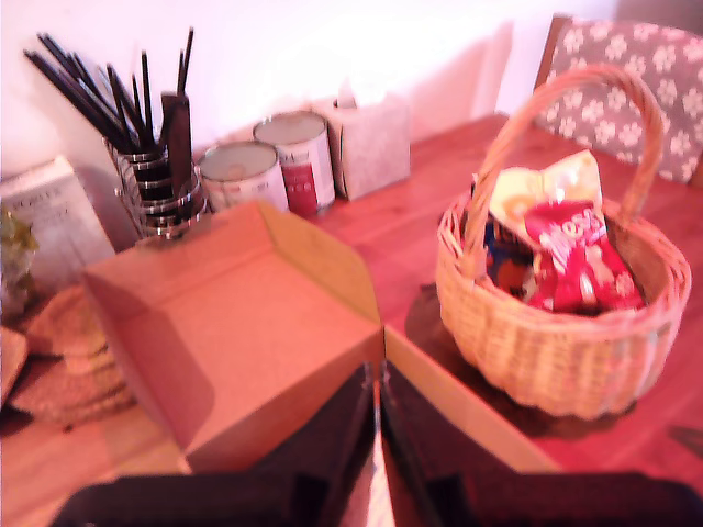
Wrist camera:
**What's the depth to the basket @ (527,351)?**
384 mm

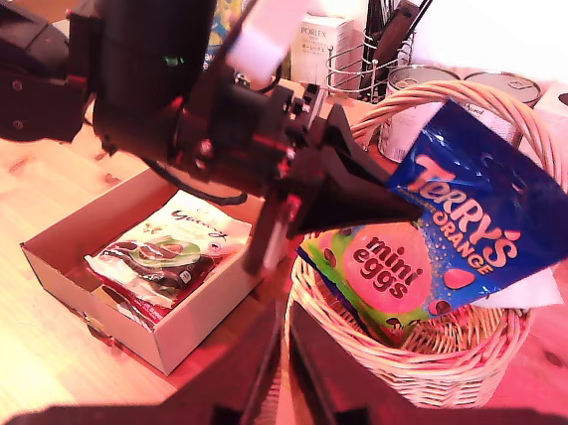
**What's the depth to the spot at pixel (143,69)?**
235 mm

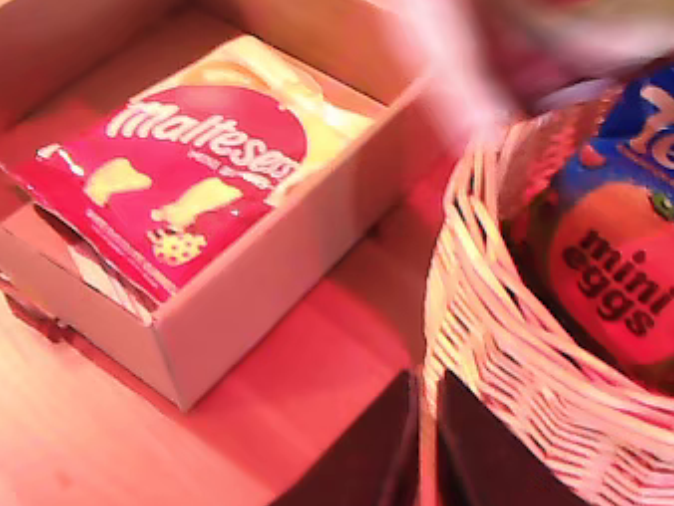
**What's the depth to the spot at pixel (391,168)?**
417 mm

